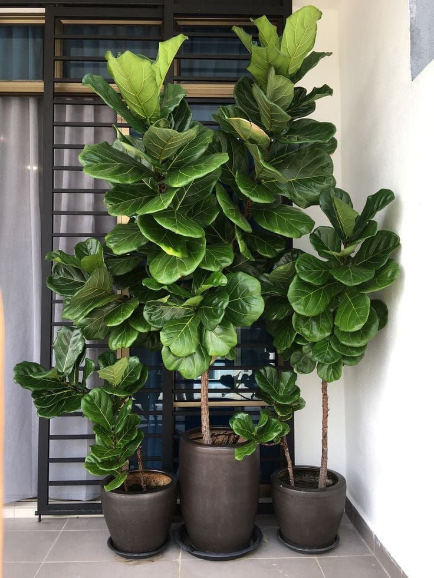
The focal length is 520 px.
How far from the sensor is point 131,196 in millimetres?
2225

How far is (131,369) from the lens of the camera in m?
2.50

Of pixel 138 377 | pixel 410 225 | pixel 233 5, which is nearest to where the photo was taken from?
pixel 410 225

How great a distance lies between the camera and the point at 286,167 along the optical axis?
2400 millimetres

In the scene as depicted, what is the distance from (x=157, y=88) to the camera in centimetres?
204

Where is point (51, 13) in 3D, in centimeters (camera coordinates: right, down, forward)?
(-95, -158, 298)

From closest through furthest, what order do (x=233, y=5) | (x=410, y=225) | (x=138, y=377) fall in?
(x=410, y=225) → (x=138, y=377) → (x=233, y=5)

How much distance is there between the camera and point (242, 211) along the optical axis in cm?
285

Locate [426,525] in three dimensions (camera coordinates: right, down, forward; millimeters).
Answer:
(783, 884, 1940)

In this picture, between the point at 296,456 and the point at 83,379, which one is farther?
the point at 296,456

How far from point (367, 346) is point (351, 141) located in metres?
1.16

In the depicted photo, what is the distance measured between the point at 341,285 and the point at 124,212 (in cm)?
100

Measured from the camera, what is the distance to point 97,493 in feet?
10.1

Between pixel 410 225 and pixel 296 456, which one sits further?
pixel 296 456

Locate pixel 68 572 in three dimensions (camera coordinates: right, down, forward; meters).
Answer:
(-0.68, 1.29, 2.37)

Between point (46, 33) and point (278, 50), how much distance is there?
1.52 m

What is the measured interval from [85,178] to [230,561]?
2.24 m

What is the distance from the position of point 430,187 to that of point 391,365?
82 centimetres

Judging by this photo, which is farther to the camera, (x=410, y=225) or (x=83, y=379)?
(x=83, y=379)

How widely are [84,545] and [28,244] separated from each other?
171cm

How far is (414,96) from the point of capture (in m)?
2.05

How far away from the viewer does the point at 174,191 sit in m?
2.05

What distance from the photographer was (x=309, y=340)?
231 centimetres
